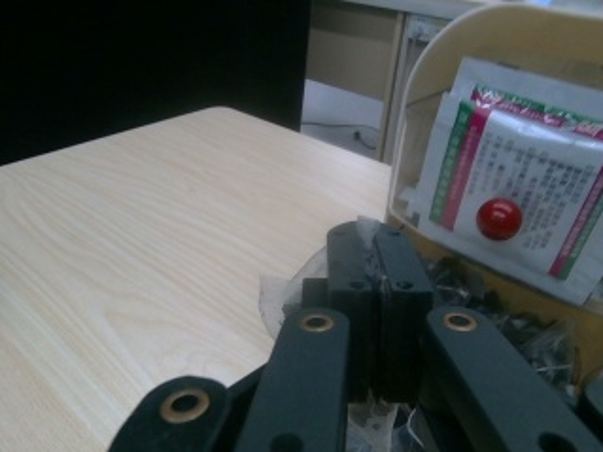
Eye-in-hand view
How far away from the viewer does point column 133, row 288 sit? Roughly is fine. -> Point column 133, row 288 has a depth from the camera of 12 inches.
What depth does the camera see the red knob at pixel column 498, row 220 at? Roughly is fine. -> The camera's distance to the red knob at pixel column 498, row 220 comes out to 6 inches.
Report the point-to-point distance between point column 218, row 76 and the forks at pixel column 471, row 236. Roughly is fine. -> I don't see any forks in this image.
